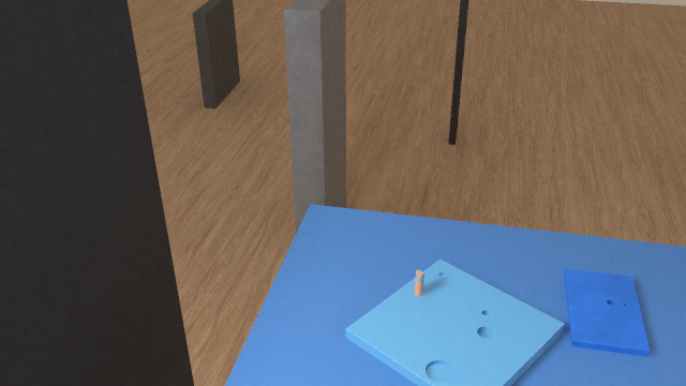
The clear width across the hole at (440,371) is 3.4 cm.
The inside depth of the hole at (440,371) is 0.6 cm.
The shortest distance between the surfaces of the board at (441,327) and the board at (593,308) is 0.9 cm.
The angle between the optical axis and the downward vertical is 58 deg.
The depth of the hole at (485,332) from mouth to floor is 0.9 cm.
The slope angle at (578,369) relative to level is 0 deg.
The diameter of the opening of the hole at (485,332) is 1.9 cm.
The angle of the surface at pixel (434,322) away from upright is 90 deg.
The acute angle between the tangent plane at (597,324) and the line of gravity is 90 deg.
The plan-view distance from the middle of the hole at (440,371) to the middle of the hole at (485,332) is 8.7 cm.
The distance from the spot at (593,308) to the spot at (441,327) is 19.9 cm.
